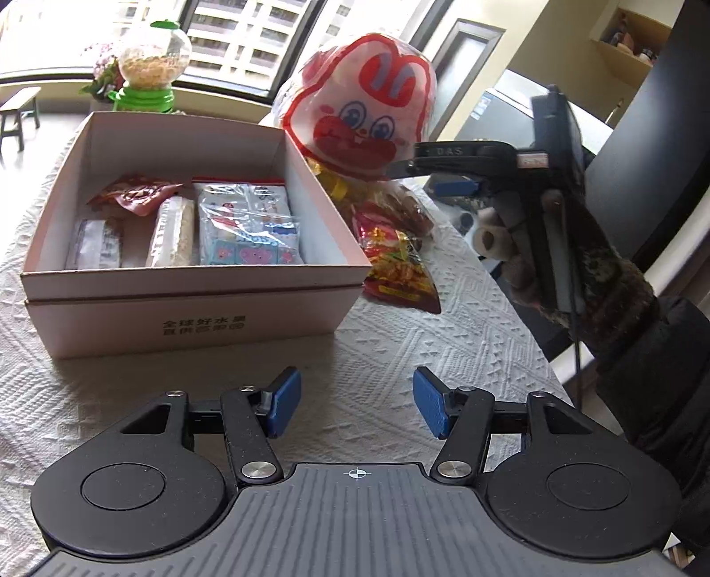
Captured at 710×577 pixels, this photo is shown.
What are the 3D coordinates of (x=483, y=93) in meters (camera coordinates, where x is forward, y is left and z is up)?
(1.164, -0.546, 0.857)

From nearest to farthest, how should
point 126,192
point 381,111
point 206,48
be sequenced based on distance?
1. point 126,192
2. point 381,111
3. point 206,48

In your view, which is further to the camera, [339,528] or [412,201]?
[412,201]

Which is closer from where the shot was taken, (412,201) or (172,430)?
(172,430)

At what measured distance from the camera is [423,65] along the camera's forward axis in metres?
0.36

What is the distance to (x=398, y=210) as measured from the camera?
0.41 meters

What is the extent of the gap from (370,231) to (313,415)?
0.678 feet

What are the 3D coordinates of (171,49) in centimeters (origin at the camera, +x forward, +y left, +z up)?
(24.1, 19.7, 26.1)

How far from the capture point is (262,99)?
5.476 feet

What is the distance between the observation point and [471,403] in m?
0.09

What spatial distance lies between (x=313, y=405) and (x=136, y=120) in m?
0.27

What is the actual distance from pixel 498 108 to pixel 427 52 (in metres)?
0.84

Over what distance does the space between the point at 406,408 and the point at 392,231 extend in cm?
19.5

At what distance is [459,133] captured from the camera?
4.205ft

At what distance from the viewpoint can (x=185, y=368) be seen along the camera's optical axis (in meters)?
0.17

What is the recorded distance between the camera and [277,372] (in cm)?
20.0

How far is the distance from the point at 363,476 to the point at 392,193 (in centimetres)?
40.9

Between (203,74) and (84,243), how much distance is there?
75.87 inches

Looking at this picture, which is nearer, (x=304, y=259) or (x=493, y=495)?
(x=493, y=495)

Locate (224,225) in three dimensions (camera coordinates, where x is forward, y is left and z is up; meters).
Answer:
(0.216, 0.091, 0.047)

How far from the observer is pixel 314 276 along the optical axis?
7.17 inches

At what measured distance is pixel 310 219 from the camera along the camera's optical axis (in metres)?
0.26

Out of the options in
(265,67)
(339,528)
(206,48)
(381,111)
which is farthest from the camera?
(265,67)
